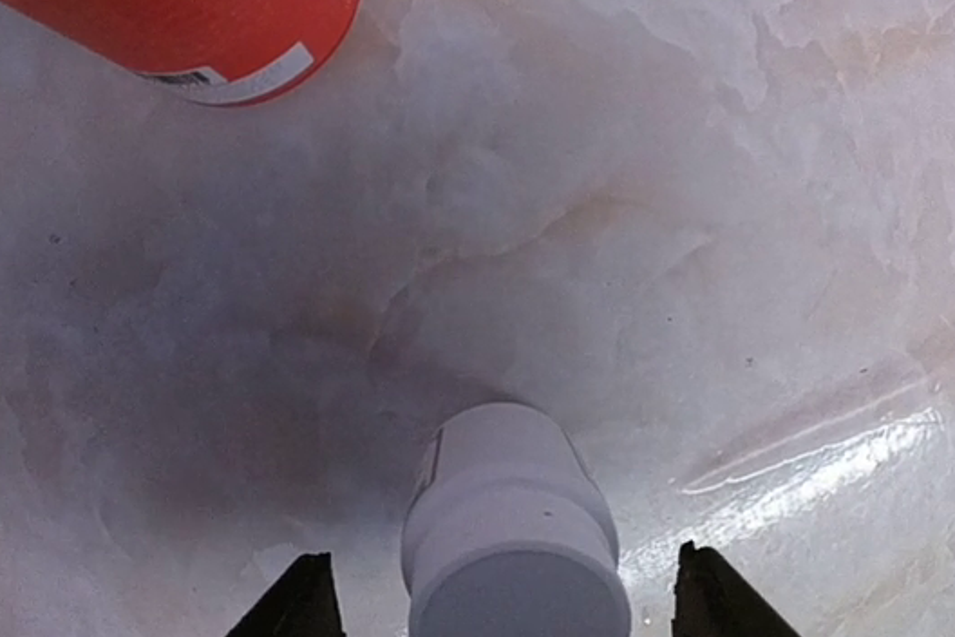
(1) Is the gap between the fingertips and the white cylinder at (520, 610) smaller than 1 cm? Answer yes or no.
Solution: No.
